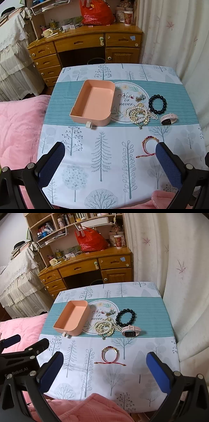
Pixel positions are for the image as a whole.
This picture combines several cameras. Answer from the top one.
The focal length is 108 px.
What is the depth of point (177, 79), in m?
0.492
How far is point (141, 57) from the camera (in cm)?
94.8
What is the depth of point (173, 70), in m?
0.529
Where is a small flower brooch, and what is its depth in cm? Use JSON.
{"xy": [140, 98], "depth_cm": 42.3}
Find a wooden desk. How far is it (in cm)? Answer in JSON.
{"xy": [88, 45], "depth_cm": 85.7}
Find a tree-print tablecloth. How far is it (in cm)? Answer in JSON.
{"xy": [102, 156], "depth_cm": 31.6}
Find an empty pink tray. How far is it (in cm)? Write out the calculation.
Position in the image: (94, 103)
Edge pixels: (76, 99), (112, 105)
Size in pixels = sqrt((112 - 76)**2 + (105 - 99)**2) = 36 px
Real size ~ 13.7 cm
Depth = focal length * real size / size in pixels = 108 * 13.7 / 36 = 41.1 cm
